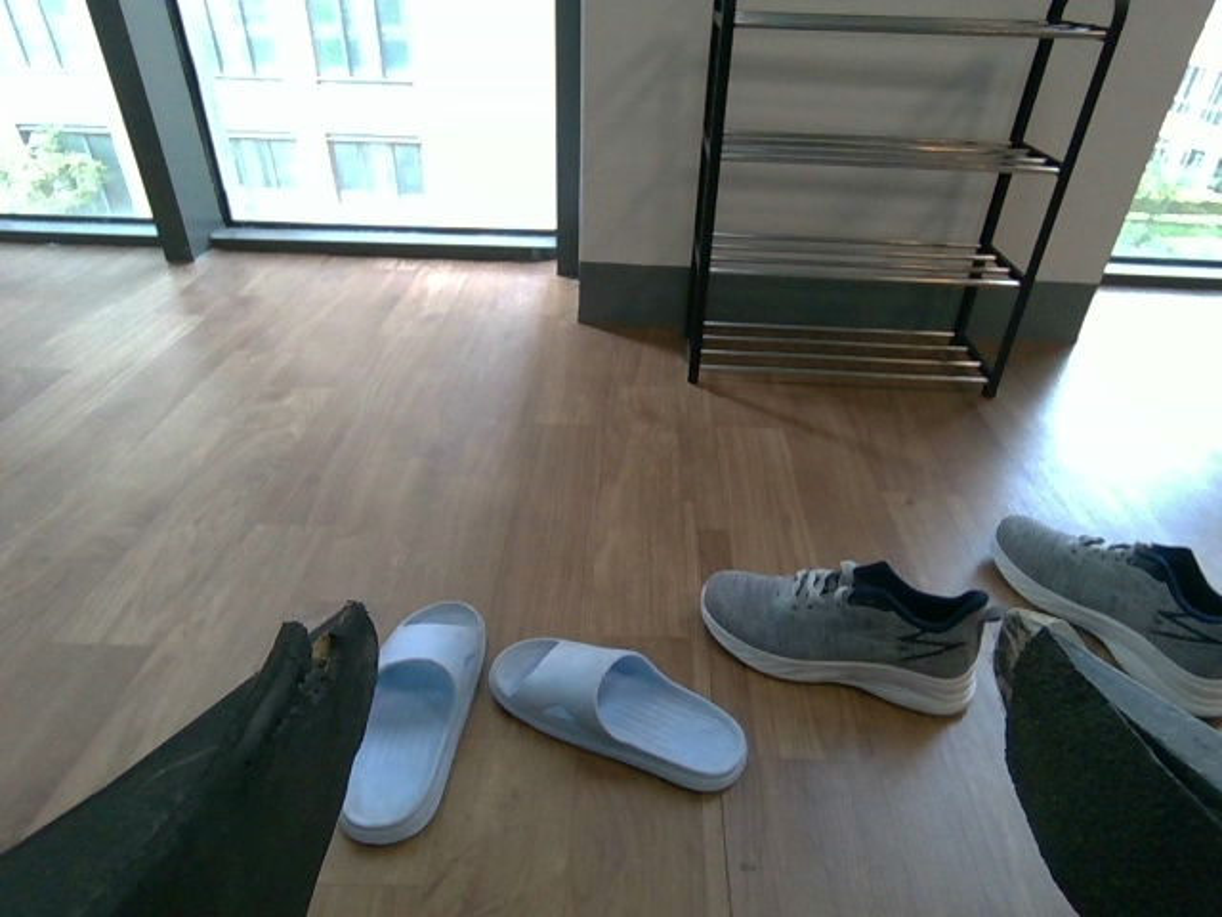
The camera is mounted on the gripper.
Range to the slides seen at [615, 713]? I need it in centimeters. 66.1
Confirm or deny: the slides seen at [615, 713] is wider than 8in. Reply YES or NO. NO
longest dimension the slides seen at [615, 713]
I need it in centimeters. 24.1
